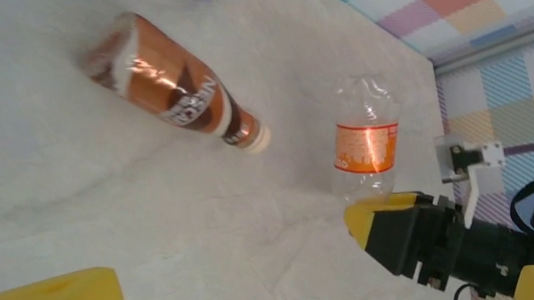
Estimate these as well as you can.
Is a small rightward camera yaw a good way to centre the orange-labelled bottle @ (365,138)? Format: JSON
=> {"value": "yes"}
Suppose this photo were printed on window glass so it reads correctly from indoors. Seen from indoors, is the orange-labelled bottle @ (365,138) to the right or left of the brown-labelled bottle @ (175,97)? Format: JSON
=> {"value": "right"}
Right or left: which direction should I push the brown-labelled bottle @ (175,97) to close its gap with the photo's centre line? Format: JSON
=> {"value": "right"}
